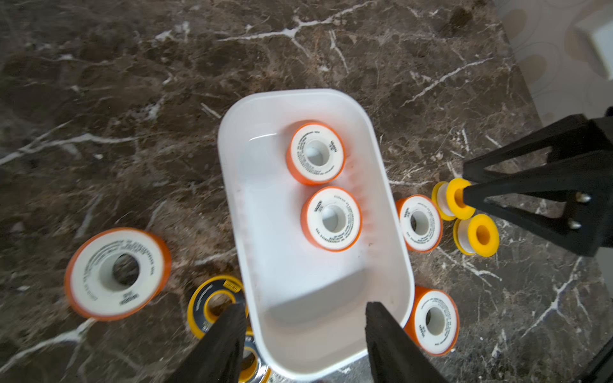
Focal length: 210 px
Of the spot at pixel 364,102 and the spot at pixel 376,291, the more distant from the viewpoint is the spot at pixel 364,102.
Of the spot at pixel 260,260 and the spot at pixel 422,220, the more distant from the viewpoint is the spot at pixel 422,220.
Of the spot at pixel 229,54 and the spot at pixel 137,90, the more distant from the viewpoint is the spot at pixel 229,54.
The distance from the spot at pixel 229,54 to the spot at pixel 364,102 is 19.7 cm.
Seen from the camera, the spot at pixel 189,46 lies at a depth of 26.3 cm.
